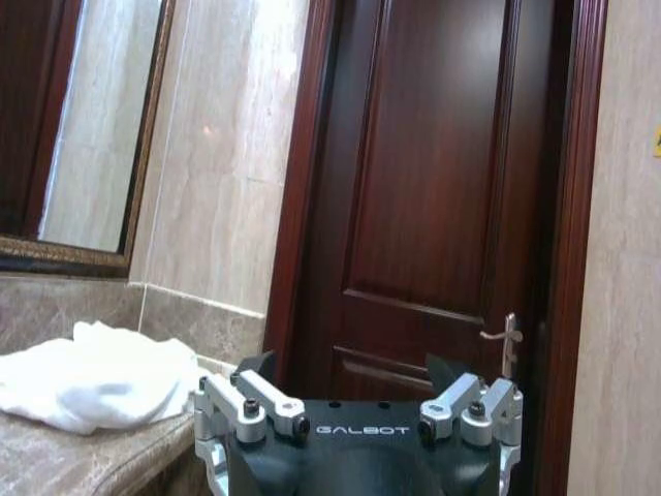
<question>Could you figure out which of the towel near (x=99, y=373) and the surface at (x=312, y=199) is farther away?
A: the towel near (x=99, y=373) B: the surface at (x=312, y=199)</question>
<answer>B: the surface at (x=312, y=199)</answer>
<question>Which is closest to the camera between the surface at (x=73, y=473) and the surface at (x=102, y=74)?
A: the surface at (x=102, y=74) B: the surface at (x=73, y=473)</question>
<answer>B: the surface at (x=73, y=473)</answer>
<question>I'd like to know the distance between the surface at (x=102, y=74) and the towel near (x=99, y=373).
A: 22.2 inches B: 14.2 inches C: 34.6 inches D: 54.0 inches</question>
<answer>C: 34.6 inches</answer>
